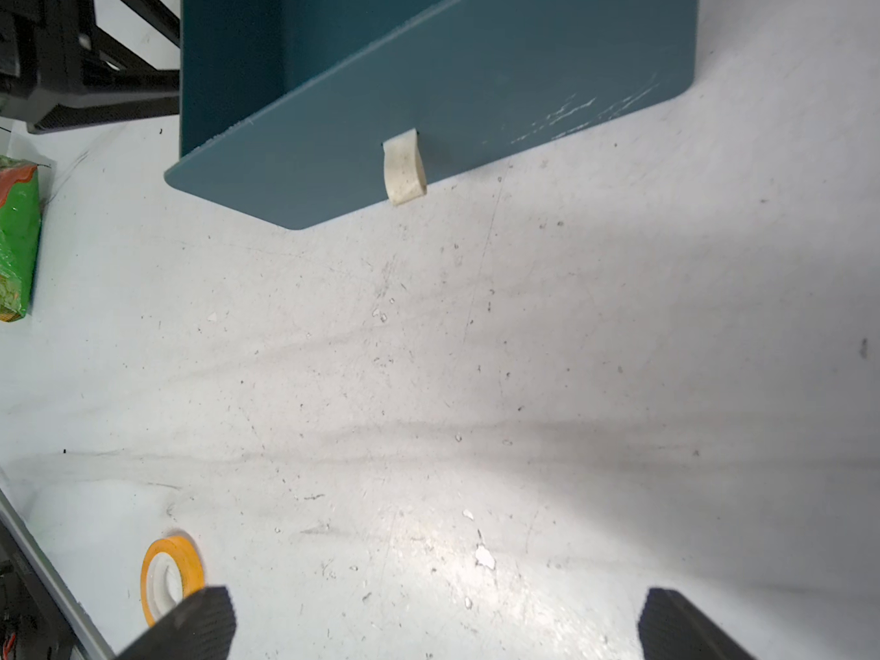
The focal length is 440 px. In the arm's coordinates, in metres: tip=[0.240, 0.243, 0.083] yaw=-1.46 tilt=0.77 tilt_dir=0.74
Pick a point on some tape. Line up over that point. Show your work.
Tape: at (173, 577)
Spot straight below the gripper: (539, 541)
Gap right in the picture ≈ -0.229 m
Gap up in the picture ≈ -0.048 m
Picture right, in the arm's axes = (cos(yaw), sin(yaw)) = (cos(-1.46), sin(-1.46)) = (0.111, -0.994)
Picture up, in the arm's axes = (-sin(yaw), cos(yaw)) = (0.994, 0.111)
Move = gap right × picture right + gap up × picture up = -0.229 × (0.111, -0.994) + (-0.048) × (0.994, 0.111) = (-0.073, 0.222) m
Goal = tip + move = (0.240, 0.243) + (-0.073, 0.222) = (0.167, 0.465) m
Distance to move = √((-0.073)² + 0.222²) = 0.234 m
Lined up before the move (within 0.02 m)? 0.234 ≥ 0.02, so no
